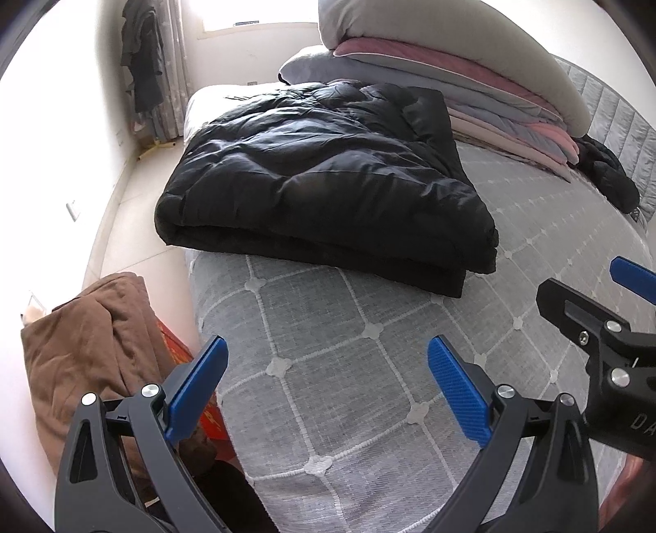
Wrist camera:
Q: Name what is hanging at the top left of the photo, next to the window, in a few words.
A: a curtain and dark clothing
Q: Along the viewing direction, how far away is the grey quilted bed located at (349, 369)? Report lengths in mm. Digits only.
A: 157
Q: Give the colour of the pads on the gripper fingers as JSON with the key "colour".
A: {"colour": "blue"}
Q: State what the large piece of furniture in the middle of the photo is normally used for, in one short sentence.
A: It is normally used for sleeping or resting on.
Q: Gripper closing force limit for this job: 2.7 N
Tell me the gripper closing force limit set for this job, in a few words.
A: 2.7 N
Q: Determine the distance from the grey quilted bed located at (349, 369) to the black puffer jacket located at (320, 185). Report lengths in mm. Digits only.
A: 119
